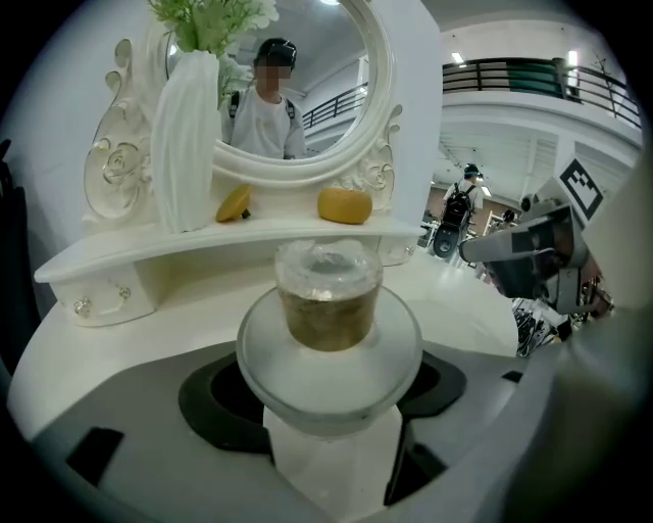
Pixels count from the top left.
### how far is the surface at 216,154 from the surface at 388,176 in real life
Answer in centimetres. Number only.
39.0

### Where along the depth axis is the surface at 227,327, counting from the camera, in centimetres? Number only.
14.5

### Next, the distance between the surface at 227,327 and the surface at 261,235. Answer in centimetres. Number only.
11.1

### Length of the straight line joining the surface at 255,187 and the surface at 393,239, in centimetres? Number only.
27.7

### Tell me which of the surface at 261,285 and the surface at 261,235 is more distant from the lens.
surface at 261,285

